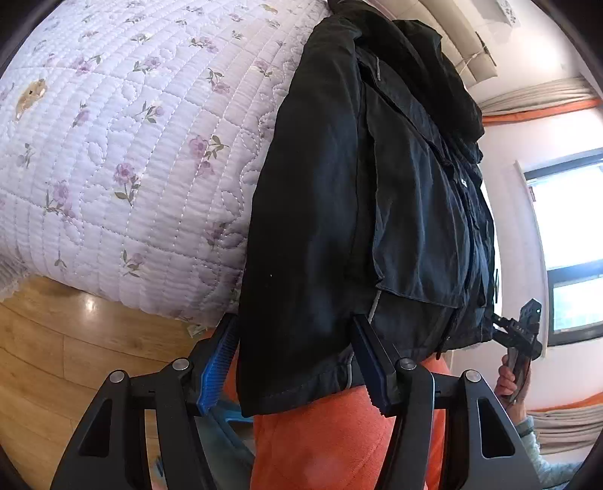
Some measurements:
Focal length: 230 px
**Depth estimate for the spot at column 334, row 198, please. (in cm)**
Approximately 9.7 centimeters

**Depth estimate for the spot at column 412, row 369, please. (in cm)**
Approximately 6.8 centimeters

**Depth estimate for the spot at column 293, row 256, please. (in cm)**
Approximately 9.0 centimeters

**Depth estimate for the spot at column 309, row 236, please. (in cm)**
Approximately 9.0 centimeters

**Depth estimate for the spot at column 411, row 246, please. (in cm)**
Approximately 12.0 centimeters

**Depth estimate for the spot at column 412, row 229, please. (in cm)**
Approximately 11.9 centimeters

